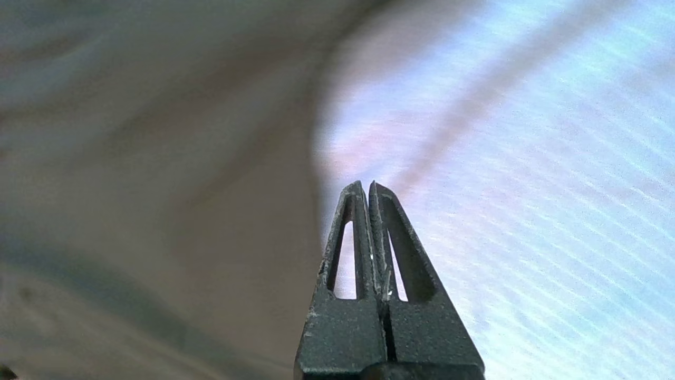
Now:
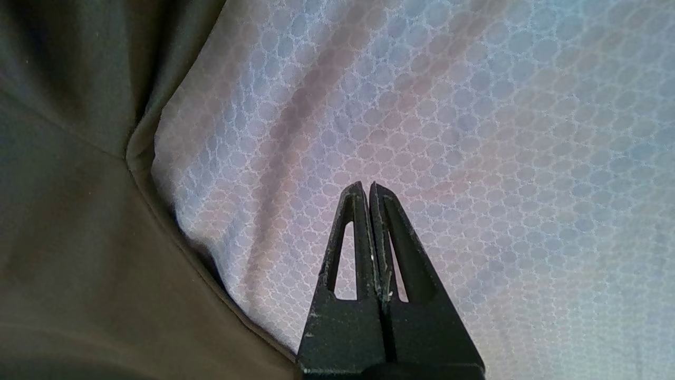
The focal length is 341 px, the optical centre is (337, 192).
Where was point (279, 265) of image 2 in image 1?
hidden
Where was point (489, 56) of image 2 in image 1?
out of view
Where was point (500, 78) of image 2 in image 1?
out of view
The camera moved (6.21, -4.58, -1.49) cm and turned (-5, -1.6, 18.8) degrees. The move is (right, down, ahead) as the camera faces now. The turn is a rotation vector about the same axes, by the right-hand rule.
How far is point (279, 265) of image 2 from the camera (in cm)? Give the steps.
Same point in image 1: hidden, so can't triangulate
Depth ≈ 19.3 cm
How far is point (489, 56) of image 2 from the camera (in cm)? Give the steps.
Same point in image 1: out of view, so can't triangulate
Depth ≈ 12.9 cm
